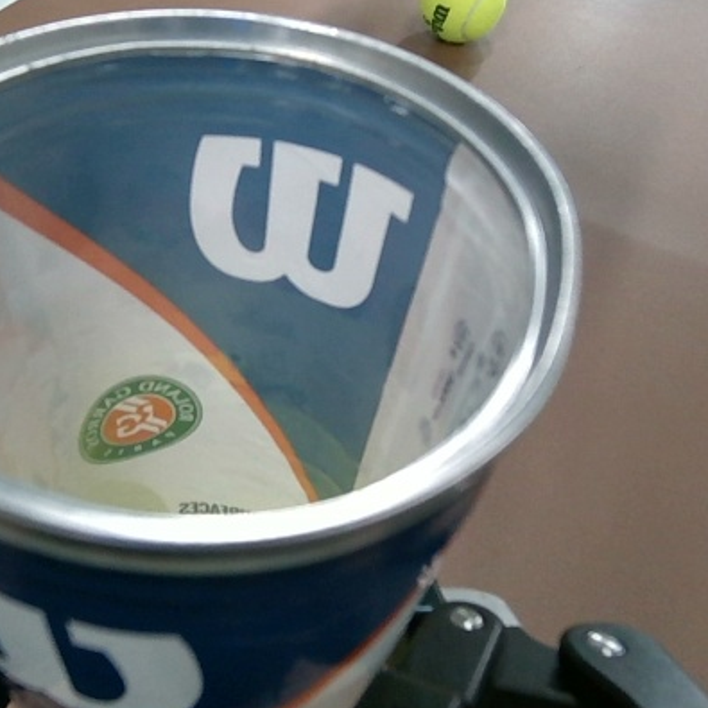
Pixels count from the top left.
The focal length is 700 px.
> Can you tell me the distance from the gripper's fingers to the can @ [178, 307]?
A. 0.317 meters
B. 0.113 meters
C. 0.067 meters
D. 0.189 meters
C
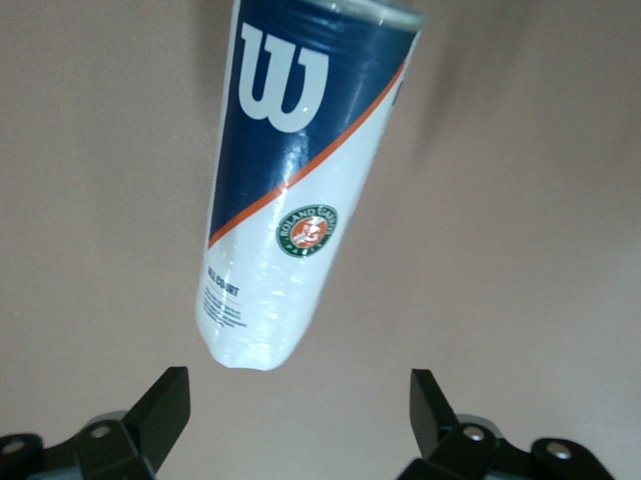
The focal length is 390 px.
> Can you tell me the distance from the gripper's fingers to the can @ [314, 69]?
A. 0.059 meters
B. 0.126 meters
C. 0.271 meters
B
